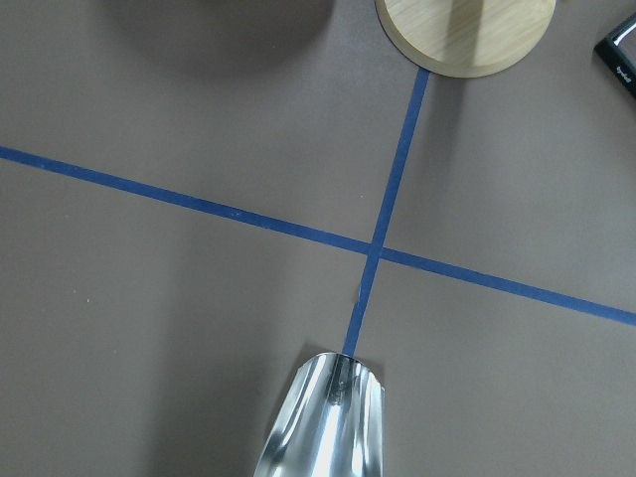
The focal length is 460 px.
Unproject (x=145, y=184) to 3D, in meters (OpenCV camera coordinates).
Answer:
(-0.145, -0.044, 0.384)

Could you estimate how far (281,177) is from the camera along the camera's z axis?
15.12 inches

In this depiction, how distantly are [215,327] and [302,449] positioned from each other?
0.388 ft

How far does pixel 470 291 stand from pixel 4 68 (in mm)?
435

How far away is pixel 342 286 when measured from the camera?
1.253 feet

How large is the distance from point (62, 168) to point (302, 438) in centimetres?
29.6

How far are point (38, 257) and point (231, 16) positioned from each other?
10.20 inches

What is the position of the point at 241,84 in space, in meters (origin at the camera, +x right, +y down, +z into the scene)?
(-0.065, -0.128, 0.386)

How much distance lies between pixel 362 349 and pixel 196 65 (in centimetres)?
27.6

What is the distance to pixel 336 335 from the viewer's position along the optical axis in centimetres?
38.1

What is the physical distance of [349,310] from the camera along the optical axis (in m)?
0.38

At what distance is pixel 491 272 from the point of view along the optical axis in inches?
15.04

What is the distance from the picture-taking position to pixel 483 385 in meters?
0.38

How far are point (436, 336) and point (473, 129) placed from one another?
6.90 inches

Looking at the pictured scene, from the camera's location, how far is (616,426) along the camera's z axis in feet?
1.24

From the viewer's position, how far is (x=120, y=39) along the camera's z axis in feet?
1.27

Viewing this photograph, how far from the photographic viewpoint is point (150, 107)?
386mm

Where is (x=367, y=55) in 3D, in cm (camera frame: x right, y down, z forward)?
(4.0, -15.3, 38.7)
